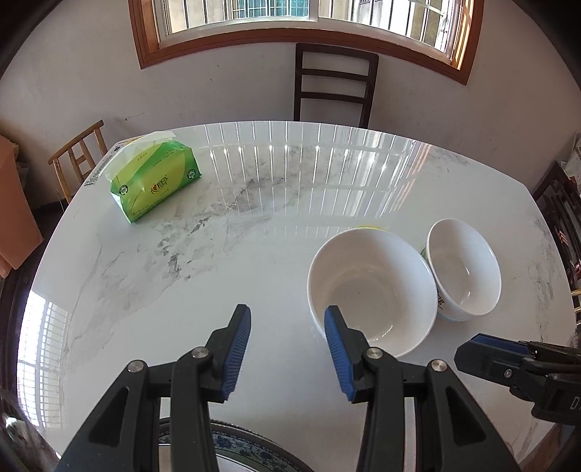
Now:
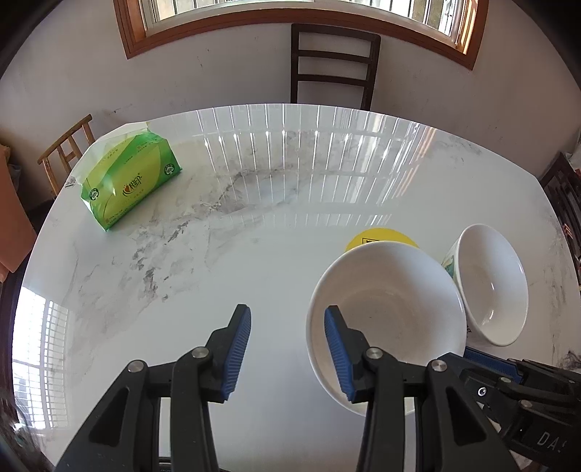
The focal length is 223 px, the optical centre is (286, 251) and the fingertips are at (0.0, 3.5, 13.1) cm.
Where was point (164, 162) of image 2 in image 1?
[188, 167]
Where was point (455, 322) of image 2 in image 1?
[429, 297]
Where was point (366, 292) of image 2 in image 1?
[355, 271]
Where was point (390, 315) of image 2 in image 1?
[377, 293]
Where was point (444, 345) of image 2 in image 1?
[420, 317]
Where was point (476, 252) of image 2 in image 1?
[451, 243]
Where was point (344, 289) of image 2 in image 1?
[335, 269]
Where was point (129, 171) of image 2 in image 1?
[157, 173]
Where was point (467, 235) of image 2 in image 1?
[439, 227]
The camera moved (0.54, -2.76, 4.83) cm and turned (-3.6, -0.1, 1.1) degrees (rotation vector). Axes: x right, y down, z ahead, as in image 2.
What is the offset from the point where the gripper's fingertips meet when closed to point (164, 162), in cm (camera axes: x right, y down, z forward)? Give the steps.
Match in image 1: (188, 167)
Lens distortion: too large to triangulate
Depth by eye ≈ 23.3 cm
Right of the camera ≈ -15.2 cm
Down from the camera ≈ -11.1 cm
From the fingertips = (right, down, depth) - fingertips = (-15.2, -11.1, 23.3) - (0.0, 3.5, 13.1) = (-15.2, -14.6, 10.2) cm
If I closed now, would that point be between the fingertips? no
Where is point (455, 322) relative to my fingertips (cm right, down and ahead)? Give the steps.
Match in image 1: (429, 297)
Lens distortion: too large to triangulate
Depth by eye ≈ 11.9 cm
Right of the camera ≈ 12.0 cm
Down from the camera ≈ 5.1 cm
From the fingertips = (right, down, depth) - fingertips = (12.0, 5.1, 11.9) - (0.0, 3.5, 13.1) = (12.0, 1.6, -1.2) cm
If I closed now, would that point be between the fingertips? no
